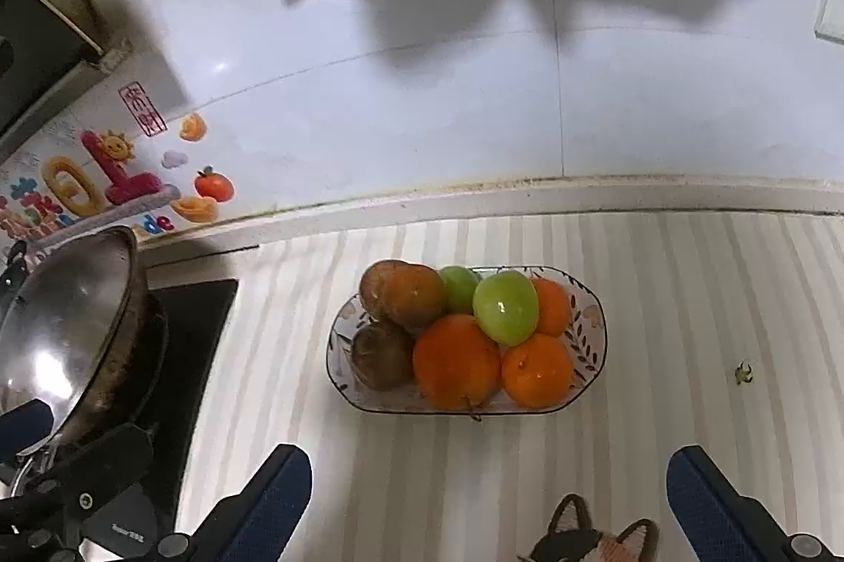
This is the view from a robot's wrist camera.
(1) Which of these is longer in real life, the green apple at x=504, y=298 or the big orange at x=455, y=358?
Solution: the big orange
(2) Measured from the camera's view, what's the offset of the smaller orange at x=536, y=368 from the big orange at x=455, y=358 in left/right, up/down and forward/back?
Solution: right by 6.6 cm, then down by 0.8 cm, then back by 0.2 cm
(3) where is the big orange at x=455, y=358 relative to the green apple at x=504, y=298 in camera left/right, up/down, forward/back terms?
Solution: left by 4.0 cm, then down by 4.8 cm, then forward by 0.9 cm
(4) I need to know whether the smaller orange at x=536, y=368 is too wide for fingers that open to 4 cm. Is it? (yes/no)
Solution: yes
